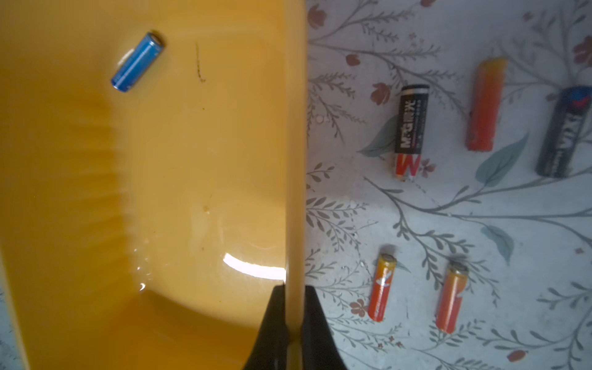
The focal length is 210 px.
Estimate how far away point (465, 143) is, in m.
0.12
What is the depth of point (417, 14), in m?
0.11
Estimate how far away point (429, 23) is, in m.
0.11
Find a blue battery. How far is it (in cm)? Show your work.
Location: (137, 62)
Edge pixels: (115, 88), (159, 35)
Size in the image = √((159 − 115)² + (88 − 35)²) = 69 px
Physical size ≈ 4.5 cm
Distance = focal length × physical size / size in the image = 210 × 4.5 / 69 = 13.7 cm
